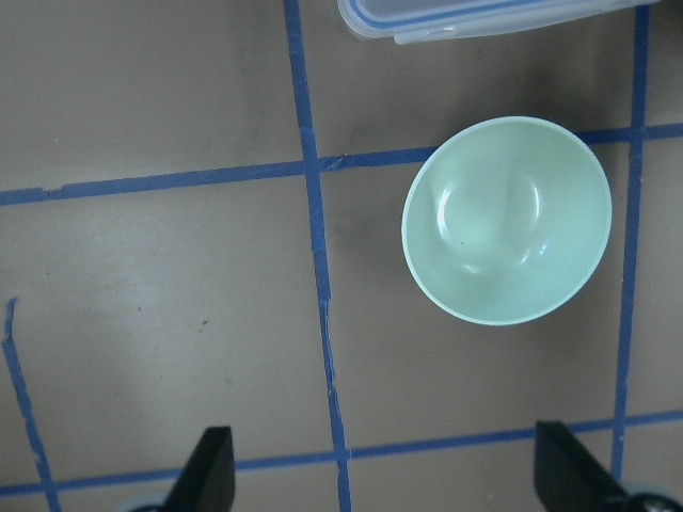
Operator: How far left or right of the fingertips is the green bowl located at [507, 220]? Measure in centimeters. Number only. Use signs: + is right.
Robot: +10.9
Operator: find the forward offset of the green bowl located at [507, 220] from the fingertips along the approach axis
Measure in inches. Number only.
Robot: 8.5
